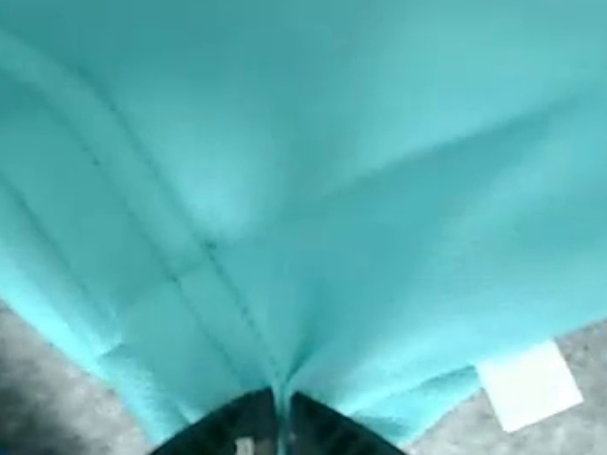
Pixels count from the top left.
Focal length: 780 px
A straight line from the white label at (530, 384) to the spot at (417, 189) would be 5 cm long.
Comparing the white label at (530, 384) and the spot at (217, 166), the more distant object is the white label at (530, 384).
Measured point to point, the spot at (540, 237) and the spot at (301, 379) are 5 cm apart.
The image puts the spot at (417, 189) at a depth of 13 cm.
